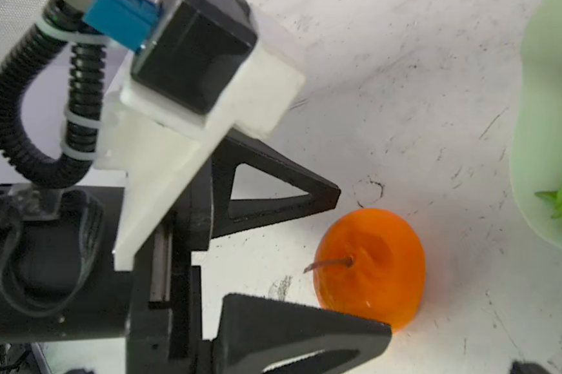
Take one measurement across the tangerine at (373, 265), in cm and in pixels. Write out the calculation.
Physical span ≈ 5.8 cm
Edge pixels: (318, 247), (425, 282)
Apparent span = √((425 - 318)² + (282 - 247)²) = 113 px
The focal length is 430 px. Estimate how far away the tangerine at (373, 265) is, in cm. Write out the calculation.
Depth = focal length × physical span / apparent span = 430 × 5.8 / 113 = 22.1 cm
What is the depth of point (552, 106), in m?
0.175
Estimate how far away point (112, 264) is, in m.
0.160
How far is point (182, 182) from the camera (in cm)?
13.4
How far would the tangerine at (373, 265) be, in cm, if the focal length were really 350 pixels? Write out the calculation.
Depth = focal length × physical span / apparent span = 350 × 5.8 / 113 = 18.0 cm
